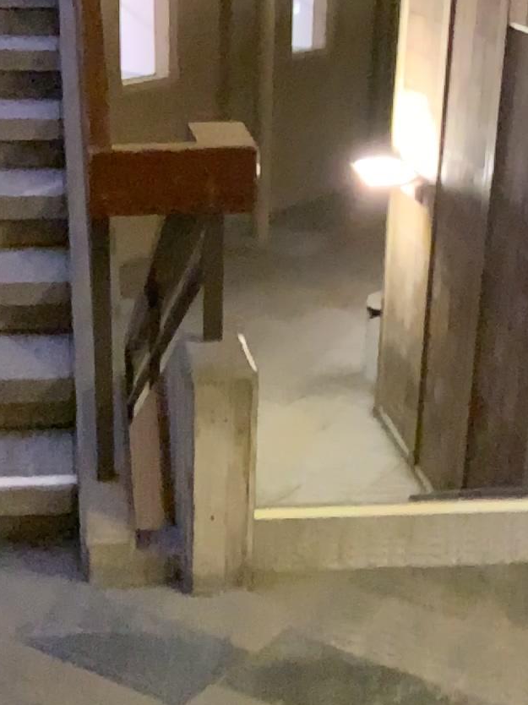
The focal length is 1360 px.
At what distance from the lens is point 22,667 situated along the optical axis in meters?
2.58

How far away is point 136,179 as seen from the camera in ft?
8.62

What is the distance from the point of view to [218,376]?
2.73m

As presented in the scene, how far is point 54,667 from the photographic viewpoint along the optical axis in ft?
8.48

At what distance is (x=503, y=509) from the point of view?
3.36 meters

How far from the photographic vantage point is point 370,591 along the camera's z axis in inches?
115

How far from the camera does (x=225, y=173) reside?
2617 millimetres

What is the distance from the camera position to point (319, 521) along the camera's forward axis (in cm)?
316

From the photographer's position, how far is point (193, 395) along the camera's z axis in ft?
8.98
